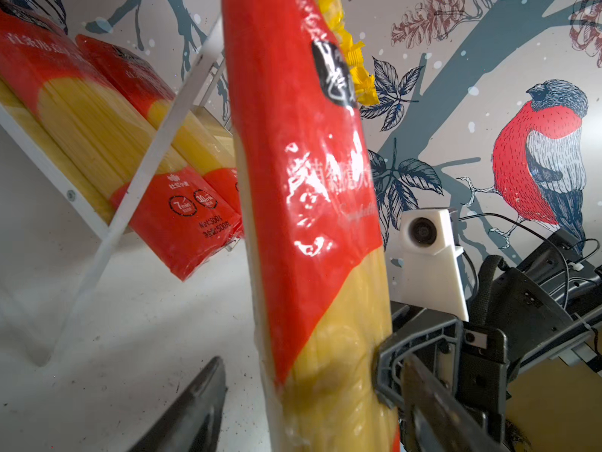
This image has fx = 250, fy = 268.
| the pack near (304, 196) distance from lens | 4 inches. |
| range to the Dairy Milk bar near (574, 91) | Dairy Milk bar not visible. |
